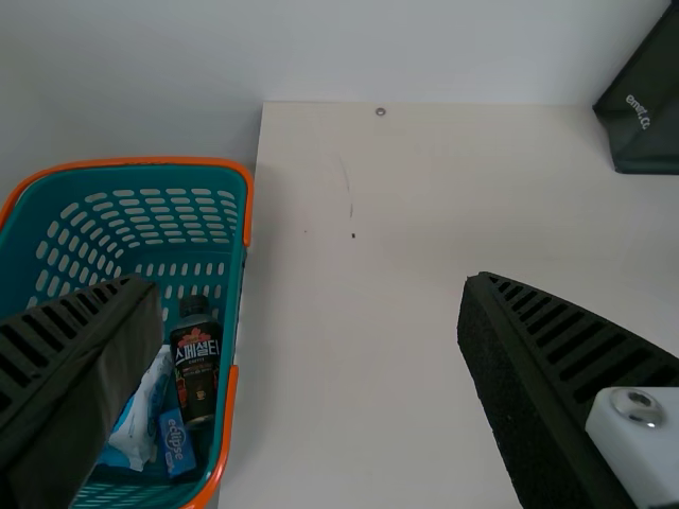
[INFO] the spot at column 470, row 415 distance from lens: 41 centimetres
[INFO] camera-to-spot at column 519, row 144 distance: 57 centimetres
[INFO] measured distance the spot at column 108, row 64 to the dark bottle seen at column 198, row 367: 42 centimetres
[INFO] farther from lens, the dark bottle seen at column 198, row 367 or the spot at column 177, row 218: The spot at column 177, row 218
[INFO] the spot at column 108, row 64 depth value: 55 centimetres
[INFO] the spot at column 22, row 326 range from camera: 8 centimetres
